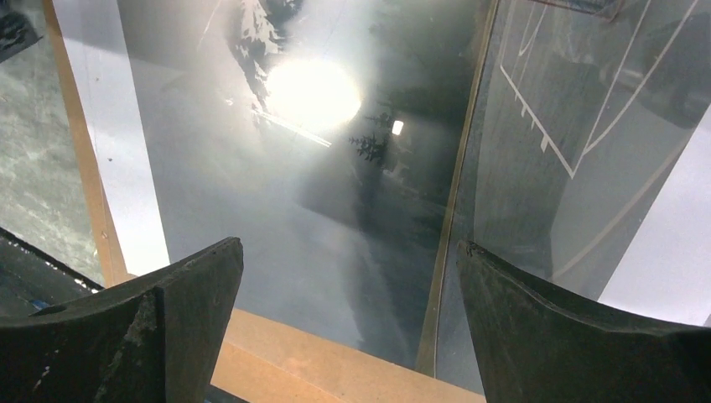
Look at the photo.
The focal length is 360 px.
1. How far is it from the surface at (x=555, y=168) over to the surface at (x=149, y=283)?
About 134 millimeters
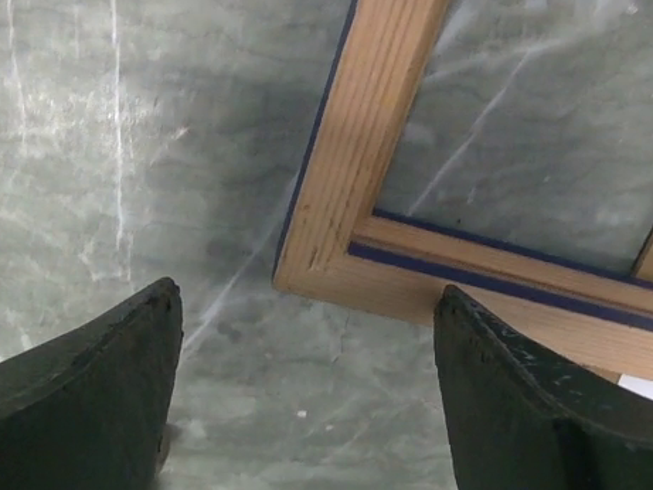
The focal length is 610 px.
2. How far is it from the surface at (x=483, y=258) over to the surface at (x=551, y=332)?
About 28 millimeters
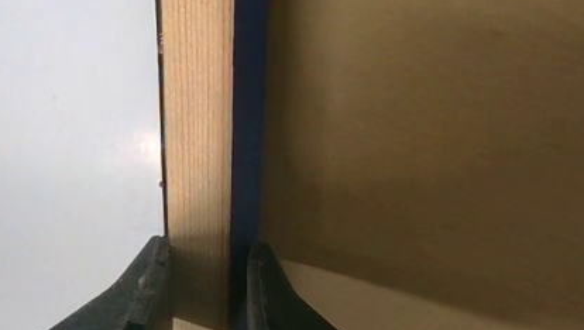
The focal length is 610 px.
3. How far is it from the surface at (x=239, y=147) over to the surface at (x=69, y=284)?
About 96 millimeters
